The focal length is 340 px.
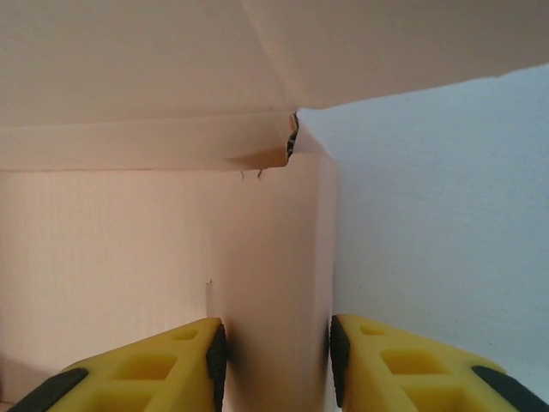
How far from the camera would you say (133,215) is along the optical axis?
0.12 m

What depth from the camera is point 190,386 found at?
64 mm

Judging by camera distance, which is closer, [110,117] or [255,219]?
[255,219]

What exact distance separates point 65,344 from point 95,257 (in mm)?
39

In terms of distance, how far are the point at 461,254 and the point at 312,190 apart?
53mm

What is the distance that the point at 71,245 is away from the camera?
0.13 meters

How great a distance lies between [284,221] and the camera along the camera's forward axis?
0.259 ft

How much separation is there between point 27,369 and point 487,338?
0.17 meters

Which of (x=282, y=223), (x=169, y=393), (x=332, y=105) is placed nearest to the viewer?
(x=169, y=393)

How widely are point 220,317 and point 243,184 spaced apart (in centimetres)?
3.7

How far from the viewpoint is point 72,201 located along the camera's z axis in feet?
0.41

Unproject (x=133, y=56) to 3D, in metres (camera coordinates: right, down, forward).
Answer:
(-0.050, -0.052, 0.117)

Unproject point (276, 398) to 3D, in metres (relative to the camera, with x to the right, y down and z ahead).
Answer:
(0.000, 0.047, 0.081)

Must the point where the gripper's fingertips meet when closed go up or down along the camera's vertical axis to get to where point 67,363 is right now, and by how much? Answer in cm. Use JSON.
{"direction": "down", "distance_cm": 2.7}

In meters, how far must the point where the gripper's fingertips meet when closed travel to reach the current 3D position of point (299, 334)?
0.02

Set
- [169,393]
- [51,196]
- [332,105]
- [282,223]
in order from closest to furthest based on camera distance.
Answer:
[169,393]
[282,223]
[332,105]
[51,196]

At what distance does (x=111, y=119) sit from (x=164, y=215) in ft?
0.13

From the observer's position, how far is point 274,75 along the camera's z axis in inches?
4.13

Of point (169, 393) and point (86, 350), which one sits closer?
point (169, 393)

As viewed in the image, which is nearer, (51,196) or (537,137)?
(537,137)

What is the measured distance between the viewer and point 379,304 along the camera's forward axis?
0.10m

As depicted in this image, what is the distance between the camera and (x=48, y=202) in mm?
128

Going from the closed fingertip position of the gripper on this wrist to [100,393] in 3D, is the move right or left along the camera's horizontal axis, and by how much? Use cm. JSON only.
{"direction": "left", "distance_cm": 3.2}

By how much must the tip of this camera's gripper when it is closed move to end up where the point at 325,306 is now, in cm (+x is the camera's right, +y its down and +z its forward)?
(1.3, -0.7, 0.1)

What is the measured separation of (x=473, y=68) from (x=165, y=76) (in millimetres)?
95

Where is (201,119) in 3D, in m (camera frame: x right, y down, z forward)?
(-0.025, -0.028, 0.110)

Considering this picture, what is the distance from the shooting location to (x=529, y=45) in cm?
9.1
